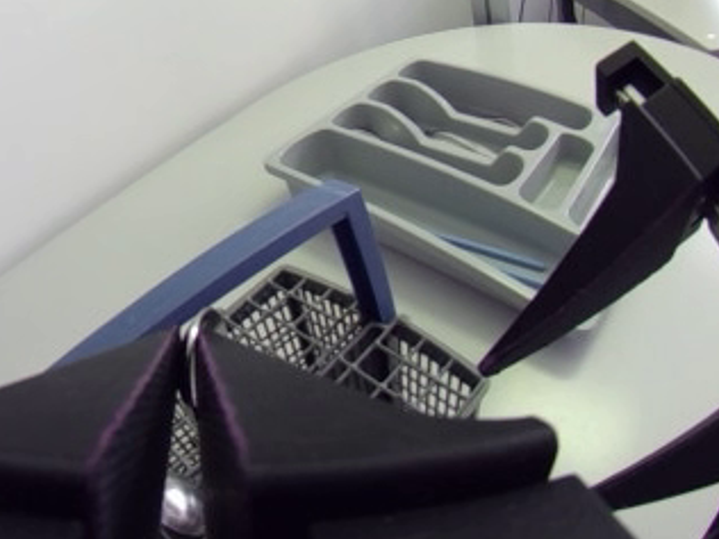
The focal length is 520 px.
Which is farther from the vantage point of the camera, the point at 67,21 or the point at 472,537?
the point at 67,21

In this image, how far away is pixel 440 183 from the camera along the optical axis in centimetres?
47.9

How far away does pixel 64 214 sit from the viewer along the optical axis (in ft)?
1.952

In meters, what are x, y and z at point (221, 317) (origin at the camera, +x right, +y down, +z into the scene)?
(-0.078, 0.028, 0.287)

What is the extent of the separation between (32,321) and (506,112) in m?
0.594

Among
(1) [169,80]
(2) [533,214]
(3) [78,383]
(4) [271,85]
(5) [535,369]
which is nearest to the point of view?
(3) [78,383]

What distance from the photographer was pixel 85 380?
0.066 meters

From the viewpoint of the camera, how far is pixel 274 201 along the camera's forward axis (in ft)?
1.842

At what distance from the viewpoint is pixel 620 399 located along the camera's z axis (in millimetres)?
337

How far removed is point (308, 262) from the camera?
1.599ft

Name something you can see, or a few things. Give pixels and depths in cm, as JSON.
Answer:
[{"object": "grey drawer organizer", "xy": [467, 142], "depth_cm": 57.8}]

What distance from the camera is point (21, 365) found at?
0.425m

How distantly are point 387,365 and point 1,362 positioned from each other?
40.9 centimetres

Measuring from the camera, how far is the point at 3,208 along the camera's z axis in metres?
0.522

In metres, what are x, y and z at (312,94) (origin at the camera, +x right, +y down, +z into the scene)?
(-0.063, -0.261, 0.743)

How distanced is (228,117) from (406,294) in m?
0.468

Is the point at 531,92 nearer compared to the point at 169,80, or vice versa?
the point at 531,92

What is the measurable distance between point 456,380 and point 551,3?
1.416 meters
